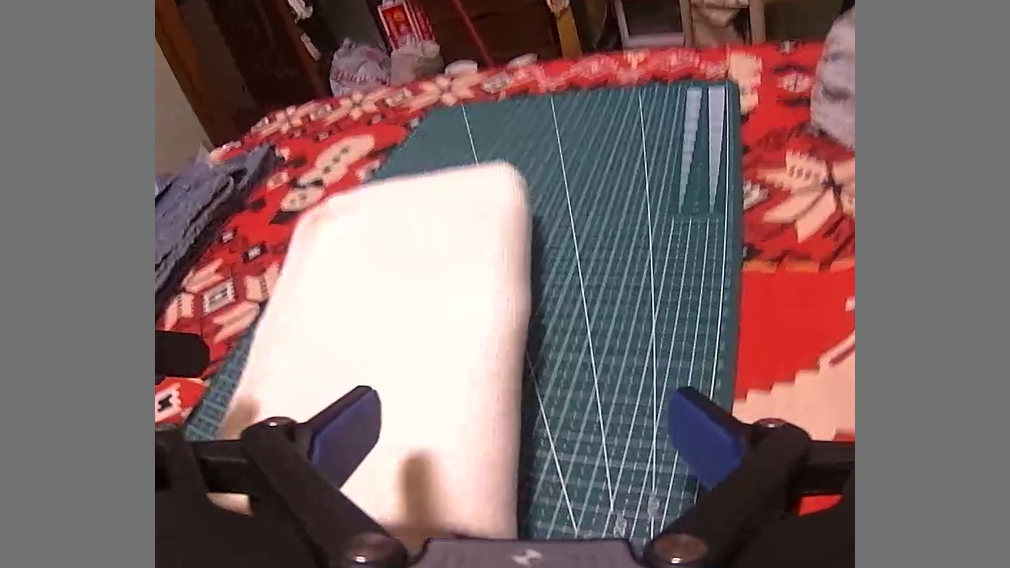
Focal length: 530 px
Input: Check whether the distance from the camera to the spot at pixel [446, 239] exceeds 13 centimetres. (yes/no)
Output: yes
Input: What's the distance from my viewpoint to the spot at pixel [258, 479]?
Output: 7.3 centimetres
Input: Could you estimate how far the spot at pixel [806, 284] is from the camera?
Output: 21.3 centimetres
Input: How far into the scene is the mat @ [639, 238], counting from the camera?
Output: 27.0 centimetres
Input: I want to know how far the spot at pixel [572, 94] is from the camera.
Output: 42.7 centimetres
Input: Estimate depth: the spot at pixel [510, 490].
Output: 17.0 centimetres
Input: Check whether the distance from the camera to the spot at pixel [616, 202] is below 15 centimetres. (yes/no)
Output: no
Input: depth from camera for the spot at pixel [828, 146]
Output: 27.3 centimetres
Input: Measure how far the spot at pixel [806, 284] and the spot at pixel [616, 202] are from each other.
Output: 12.3 centimetres
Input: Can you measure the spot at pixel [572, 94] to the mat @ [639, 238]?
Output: 20.8 centimetres
